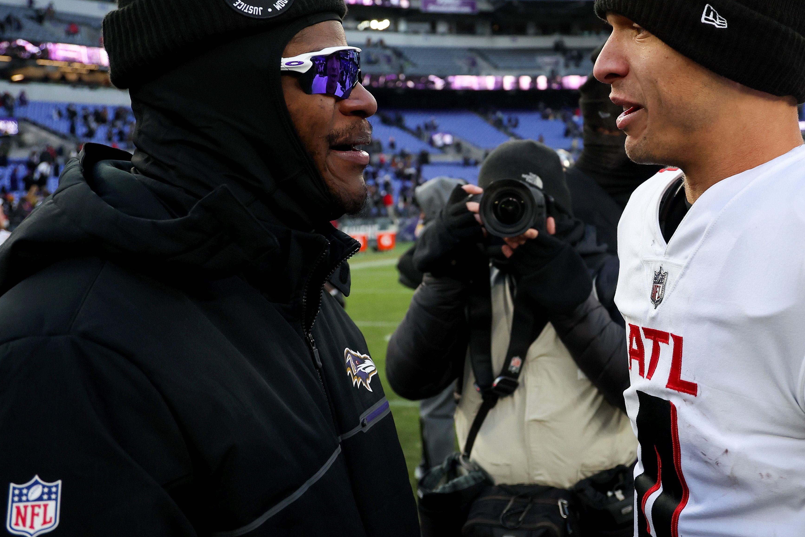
will need to grip the camera with telephoto lens seen at (x=513, y=208), how wide is it
Options: 22 cm | 13 cm
-> 13 cm
will need to grip the black glove seen at (x=550, y=275), how wide is it
Options: 12 cm | 20 cm | 33 cm | 53 cm
-> 12 cm
When you look at this photo, can you tell me which of the two, the camera with telephoto lens seen at (x=513, y=208) or the hooded jacket collar seen at (x=158, y=235), is positioned farther away from the camera that took it?
Options: the hooded jacket collar | the camera with telephoto lens
-> the camera with telephoto lens
